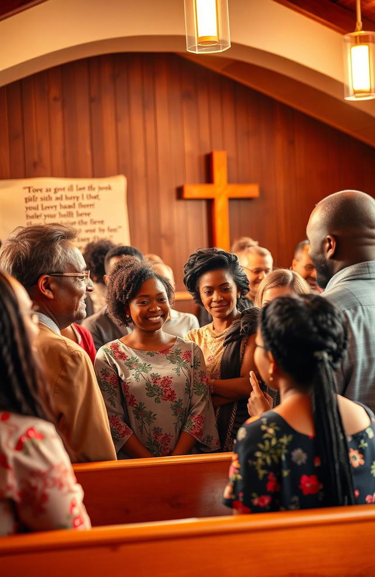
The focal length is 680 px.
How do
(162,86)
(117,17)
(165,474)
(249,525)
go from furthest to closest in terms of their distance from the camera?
1. (162,86)
2. (117,17)
3. (165,474)
4. (249,525)

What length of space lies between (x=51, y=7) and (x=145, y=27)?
0.67 meters

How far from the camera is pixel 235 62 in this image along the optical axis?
19.4 ft

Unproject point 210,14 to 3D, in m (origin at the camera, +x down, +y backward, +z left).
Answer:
(-1.34, -3.32, -0.11)

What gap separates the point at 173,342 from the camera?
8.96 feet

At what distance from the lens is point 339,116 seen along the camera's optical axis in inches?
244

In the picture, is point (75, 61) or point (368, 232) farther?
point (75, 61)

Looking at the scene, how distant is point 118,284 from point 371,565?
1594 millimetres

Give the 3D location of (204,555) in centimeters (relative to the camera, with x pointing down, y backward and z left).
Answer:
(58, -146, -4)

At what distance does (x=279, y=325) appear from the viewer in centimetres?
156

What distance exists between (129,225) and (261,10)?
2.02m

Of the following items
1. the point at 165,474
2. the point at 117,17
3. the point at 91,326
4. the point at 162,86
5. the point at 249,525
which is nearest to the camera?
the point at 249,525

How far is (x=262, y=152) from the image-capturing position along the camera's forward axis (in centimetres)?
627

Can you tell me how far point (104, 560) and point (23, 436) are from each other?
321mm

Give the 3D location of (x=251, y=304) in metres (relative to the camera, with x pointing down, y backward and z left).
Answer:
(0.08, -3.53, -0.33)

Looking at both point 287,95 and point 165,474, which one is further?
point 287,95

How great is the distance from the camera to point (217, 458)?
6.95 ft

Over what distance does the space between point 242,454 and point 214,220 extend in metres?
4.64

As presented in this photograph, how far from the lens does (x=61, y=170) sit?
18.5 ft

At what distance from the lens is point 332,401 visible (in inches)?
59.8

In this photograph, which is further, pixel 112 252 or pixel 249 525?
pixel 112 252

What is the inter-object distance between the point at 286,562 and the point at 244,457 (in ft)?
0.80

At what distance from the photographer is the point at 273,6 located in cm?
502
